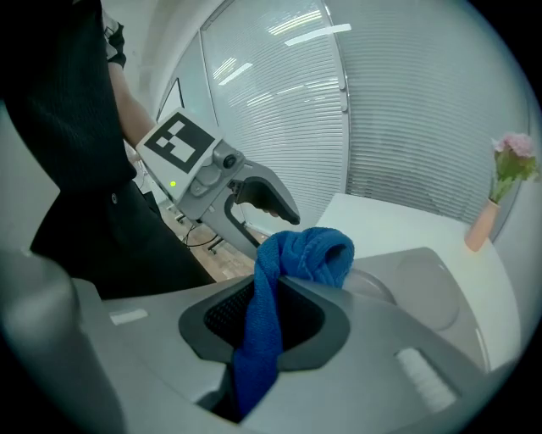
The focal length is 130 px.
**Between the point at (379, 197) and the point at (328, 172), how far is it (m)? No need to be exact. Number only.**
0.33

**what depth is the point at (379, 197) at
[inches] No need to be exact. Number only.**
23

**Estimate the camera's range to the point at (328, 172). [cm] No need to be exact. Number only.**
68

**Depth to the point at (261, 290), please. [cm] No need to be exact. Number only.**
10

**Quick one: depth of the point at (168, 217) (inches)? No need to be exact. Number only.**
100

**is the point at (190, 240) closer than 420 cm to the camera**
Yep.

